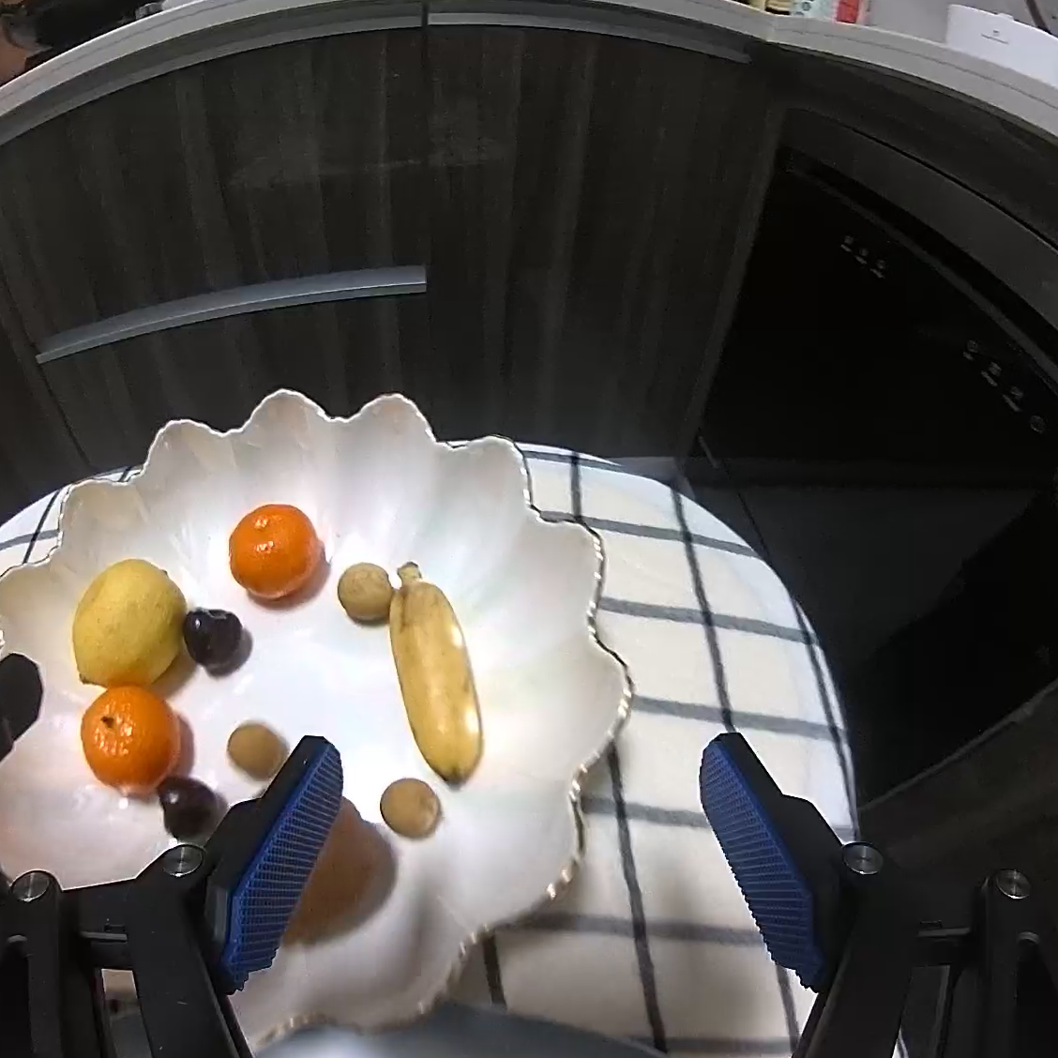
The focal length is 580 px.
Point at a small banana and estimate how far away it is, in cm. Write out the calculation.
Pixel: (430, 654)
Endpoints: (399, 680), (470, 665)
Size in pixels = sqrt((470 - 399)**2 + (680 - 665)**2) = 73 px
Real size ~ 3.0 cm
Distance from the camera = focal length * real size / size in pixels = 580 * 3.0 / 73 = 23.8 cm
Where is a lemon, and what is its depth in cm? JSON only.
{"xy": [128, 615], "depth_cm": 20.6}
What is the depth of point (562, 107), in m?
0.470
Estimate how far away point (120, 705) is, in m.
0.195
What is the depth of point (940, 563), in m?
0.394
